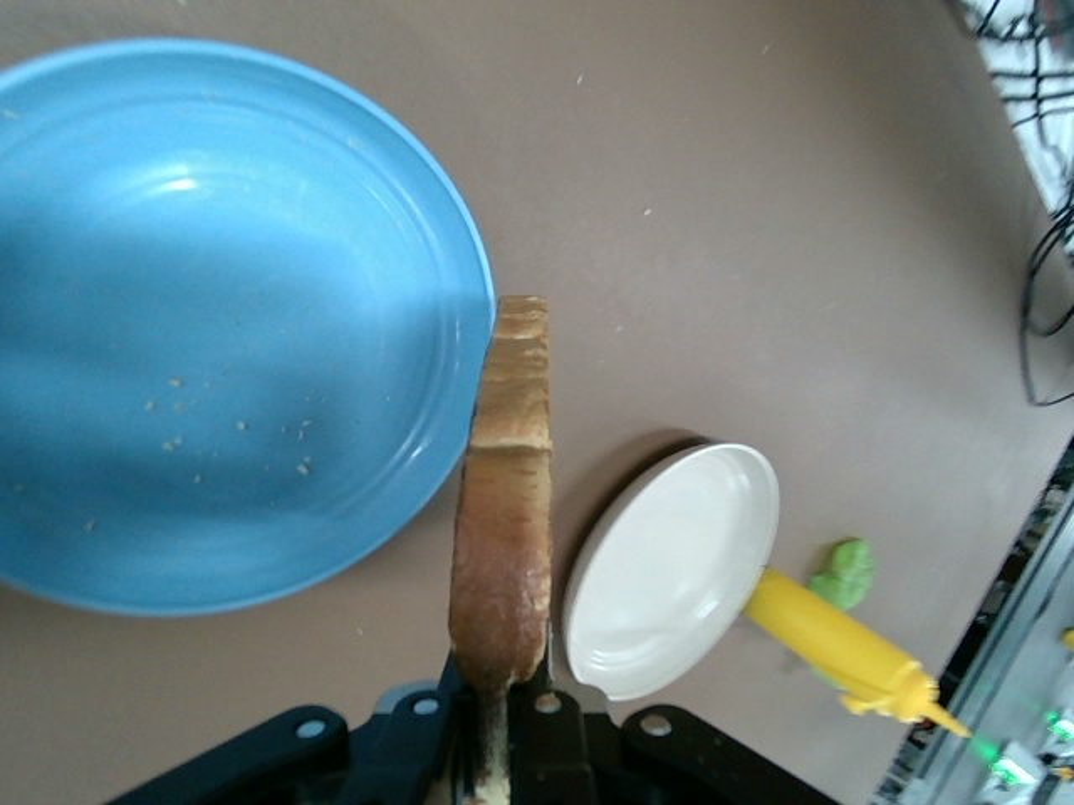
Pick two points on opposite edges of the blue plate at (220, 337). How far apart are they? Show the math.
Actual span ~ 20.1 cm
Opposite edges: (248, 49), (248, 606)
Span in the image = 606 - 49 = 557 px
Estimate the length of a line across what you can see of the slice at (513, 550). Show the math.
Actual span ~ 1.8 cm
Opposite edges: (453, 547), (551, 552)
Span in the image = sqrt((551 - 453)**2 + (552 - 547)**2) = 98 px
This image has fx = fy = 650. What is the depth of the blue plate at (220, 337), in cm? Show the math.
Distance = focal length * actual span / span in the image = 650 * 20.1 / 557 = 23.5 cm
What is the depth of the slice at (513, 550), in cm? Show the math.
Distance = focal length * actual span / span in the image = 650 * 1.8 / 98 = 11.9 cm
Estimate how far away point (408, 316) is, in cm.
26.7
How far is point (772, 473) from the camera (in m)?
0.475
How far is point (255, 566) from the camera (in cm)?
26.2
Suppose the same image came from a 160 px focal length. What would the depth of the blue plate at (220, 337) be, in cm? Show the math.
Distance = focal length * actual span / span in the image = 160 * 20.1 / 557 = 5.8 cm
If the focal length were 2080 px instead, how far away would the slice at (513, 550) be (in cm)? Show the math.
Distance = focal length * actual span / span in the image = 2080 * 1.8 / 98 = 38.2 cm
